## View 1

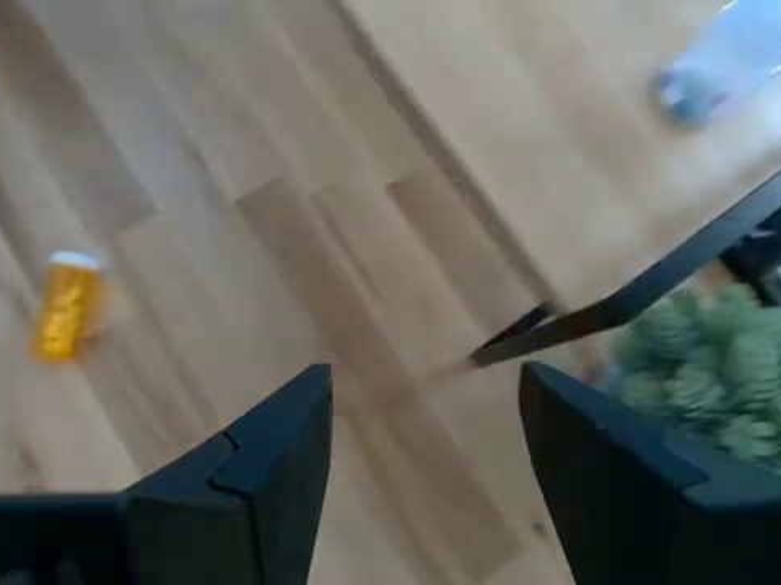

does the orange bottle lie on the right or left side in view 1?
left

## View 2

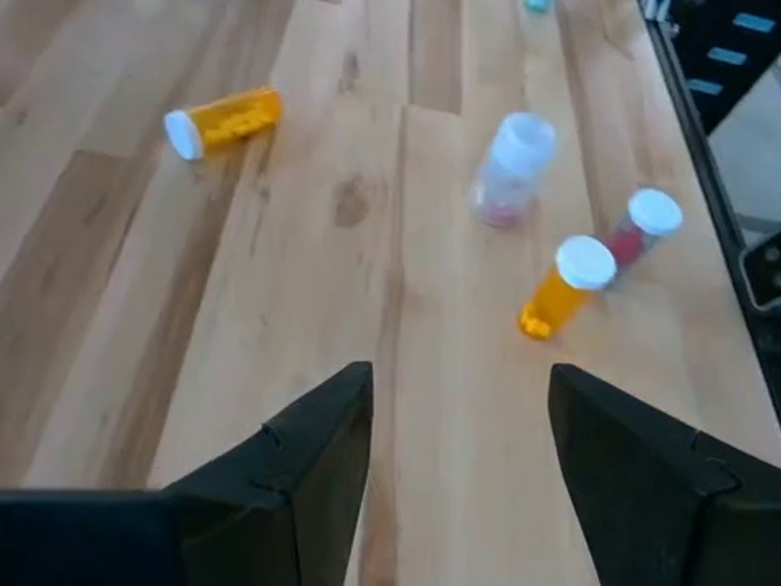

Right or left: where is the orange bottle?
left

